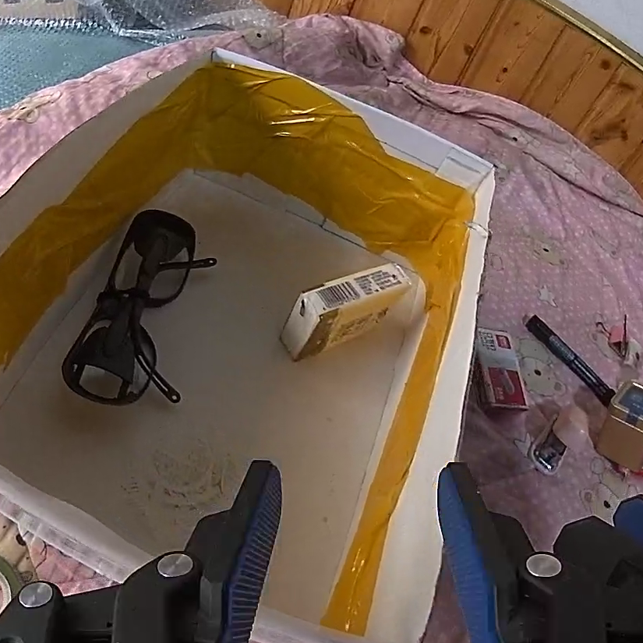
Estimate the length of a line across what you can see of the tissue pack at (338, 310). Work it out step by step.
Real span ~ 9.2 cm
Edge pixels: (281, 335), (412, 279)
Span in pixels = sqrt((412 - 281)**2 + (335 - 279)**2) = 142 px
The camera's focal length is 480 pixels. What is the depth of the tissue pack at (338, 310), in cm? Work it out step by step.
Depth = focal length * real span / span in pixels = 480 * 9.2 / 142 = 31.1 cm
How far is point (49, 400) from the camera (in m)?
0.236
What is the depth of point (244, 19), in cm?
51.1
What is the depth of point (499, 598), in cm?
7.2
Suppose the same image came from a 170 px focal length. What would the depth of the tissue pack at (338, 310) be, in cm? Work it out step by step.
Depth = focal length * real span / span in pixels = 170 * 9.2 / 142 = 11.0 cm
